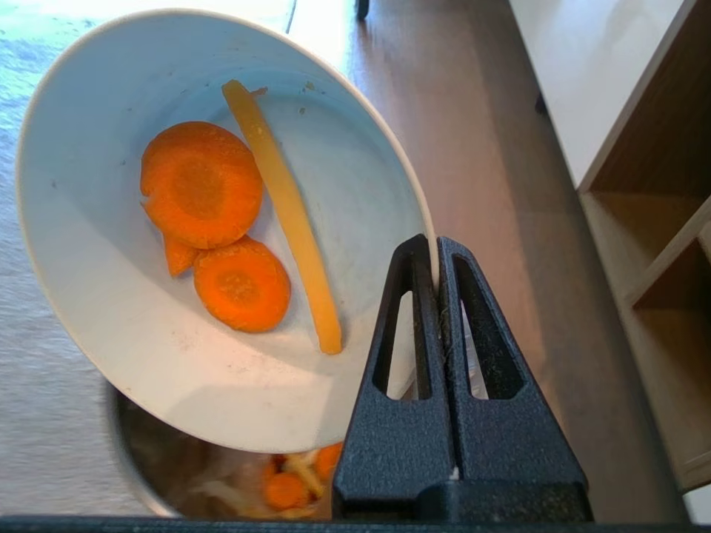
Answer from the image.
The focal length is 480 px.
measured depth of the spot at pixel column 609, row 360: 23.7 inches
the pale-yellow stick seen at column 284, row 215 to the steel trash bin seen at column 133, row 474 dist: 6.6 inches
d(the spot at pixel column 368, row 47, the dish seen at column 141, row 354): 39.9 inches
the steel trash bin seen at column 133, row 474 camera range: 9.6 inches
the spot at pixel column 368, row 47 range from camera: 40.9 inches
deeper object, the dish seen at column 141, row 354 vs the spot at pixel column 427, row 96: the spot at pixel column 427, row 96
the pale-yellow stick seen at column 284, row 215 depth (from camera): 6.6 inches
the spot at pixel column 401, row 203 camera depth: 6.0 inches
